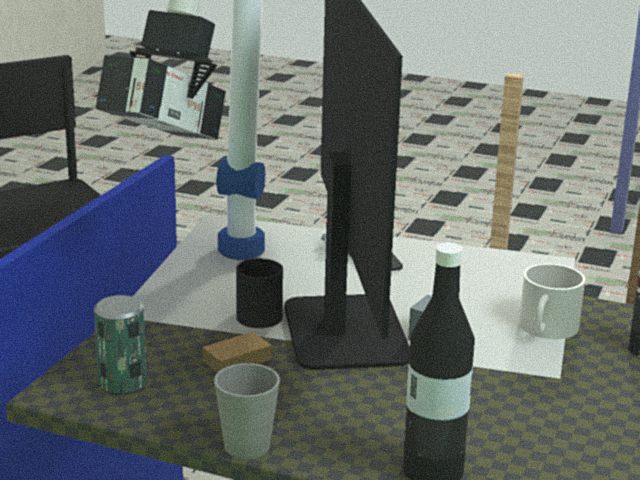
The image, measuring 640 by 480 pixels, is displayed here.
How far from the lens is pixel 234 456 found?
1.493 m

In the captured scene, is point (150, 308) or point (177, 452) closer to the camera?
point (177, 452)

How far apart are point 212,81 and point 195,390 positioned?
482.8 cm

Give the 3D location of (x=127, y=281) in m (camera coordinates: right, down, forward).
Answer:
(-0.333, 0.072, 2.059)

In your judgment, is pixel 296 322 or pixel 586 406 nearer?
pixel 586 406

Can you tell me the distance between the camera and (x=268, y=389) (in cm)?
150.7

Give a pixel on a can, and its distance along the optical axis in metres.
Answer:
(120,344), 1.587 metres

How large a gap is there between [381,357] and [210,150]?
12.165 ft

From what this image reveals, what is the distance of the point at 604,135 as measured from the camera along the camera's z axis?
5.656 m

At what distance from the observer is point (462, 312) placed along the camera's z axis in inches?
54.34

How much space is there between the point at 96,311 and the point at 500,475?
0.568m

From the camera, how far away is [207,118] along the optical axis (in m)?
1.656

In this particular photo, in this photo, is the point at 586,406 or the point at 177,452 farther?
the point at 586,406

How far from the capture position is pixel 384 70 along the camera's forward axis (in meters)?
1.403

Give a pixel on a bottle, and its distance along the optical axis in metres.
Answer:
[439,378], 1.383 metres

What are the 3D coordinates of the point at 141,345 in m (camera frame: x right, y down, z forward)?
(-0.241, 0.143, 1.610)

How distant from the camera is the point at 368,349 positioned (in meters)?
1.734

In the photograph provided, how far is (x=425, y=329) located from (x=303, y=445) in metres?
0.256

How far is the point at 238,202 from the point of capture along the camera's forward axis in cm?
200.4
